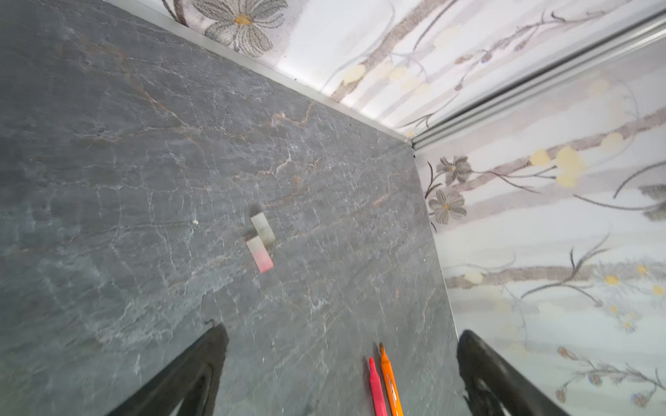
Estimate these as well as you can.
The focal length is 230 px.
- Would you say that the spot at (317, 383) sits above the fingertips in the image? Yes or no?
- No.
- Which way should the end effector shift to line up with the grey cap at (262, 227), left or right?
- Left, as far as I can tell.
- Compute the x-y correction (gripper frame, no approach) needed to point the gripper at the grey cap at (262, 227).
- To center the grey cap at (262, 227) on the tool axis, the gripper moves 3.3 inches to the left and 1.9 inches down.
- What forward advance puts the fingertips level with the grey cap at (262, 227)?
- Roughly 6.3 inches ahead of the tips.
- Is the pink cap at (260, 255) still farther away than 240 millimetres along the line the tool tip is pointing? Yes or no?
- No.
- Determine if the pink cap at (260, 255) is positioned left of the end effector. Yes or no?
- Yes.
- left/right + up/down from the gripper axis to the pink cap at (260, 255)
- The gripper should go 3.3 inches to the left and 2.7 inches down.
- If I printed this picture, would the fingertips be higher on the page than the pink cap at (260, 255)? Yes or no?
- No.
